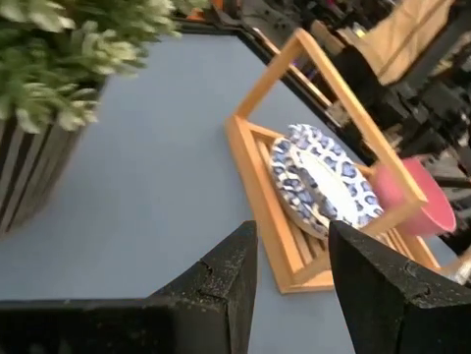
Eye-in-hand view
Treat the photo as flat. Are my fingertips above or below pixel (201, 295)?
above
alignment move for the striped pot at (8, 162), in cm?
13 cm to the left / 1 cm up
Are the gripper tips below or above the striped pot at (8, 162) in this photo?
below
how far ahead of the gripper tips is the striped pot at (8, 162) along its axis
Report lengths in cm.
approx. 5 cm
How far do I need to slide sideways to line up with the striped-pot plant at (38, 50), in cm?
9 cm to the left
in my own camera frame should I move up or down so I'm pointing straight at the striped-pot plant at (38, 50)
up
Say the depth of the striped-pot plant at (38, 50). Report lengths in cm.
approx. 11 cm
